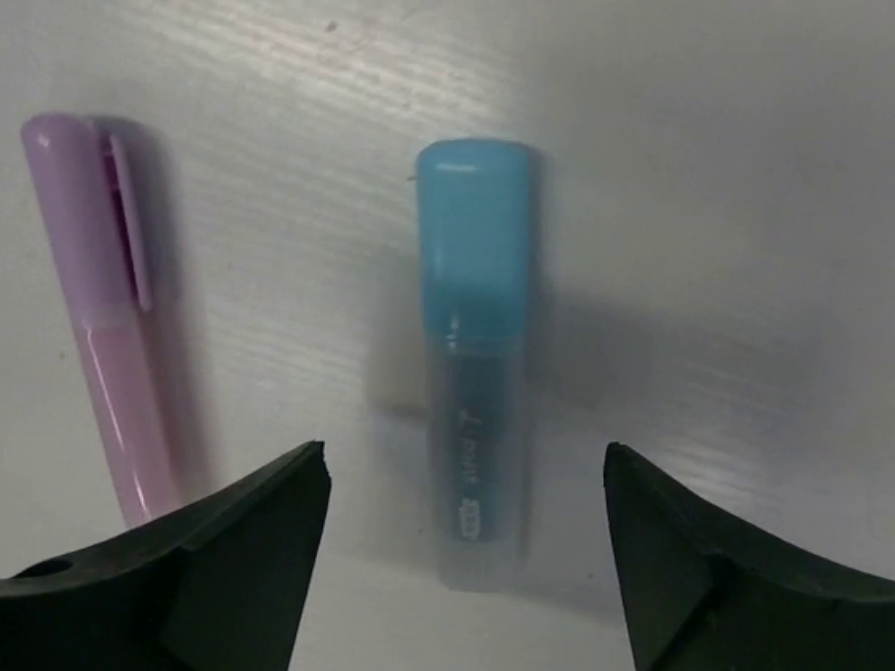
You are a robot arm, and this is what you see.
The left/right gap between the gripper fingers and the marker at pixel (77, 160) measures 81 millimetres to the left.
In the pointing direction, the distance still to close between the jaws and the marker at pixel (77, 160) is 37 millimetres.
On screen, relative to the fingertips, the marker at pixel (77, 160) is higher.
